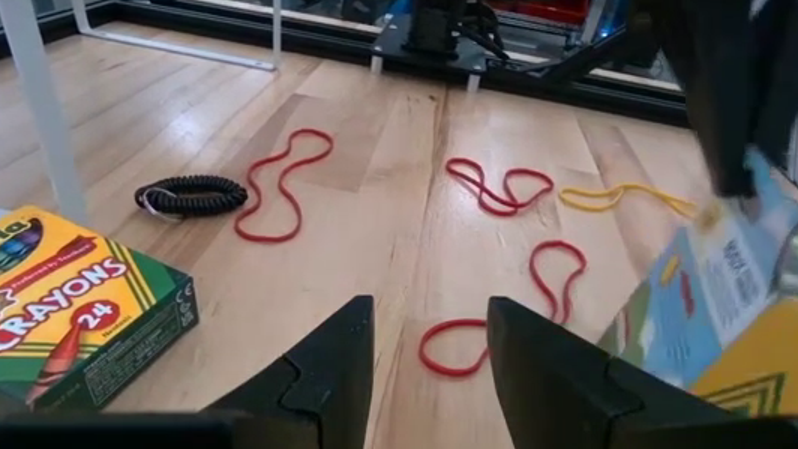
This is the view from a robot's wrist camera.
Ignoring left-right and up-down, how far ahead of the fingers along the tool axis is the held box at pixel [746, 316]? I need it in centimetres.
around 1.0 centimetres

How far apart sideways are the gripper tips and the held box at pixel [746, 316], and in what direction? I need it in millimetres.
right 79 millimetres

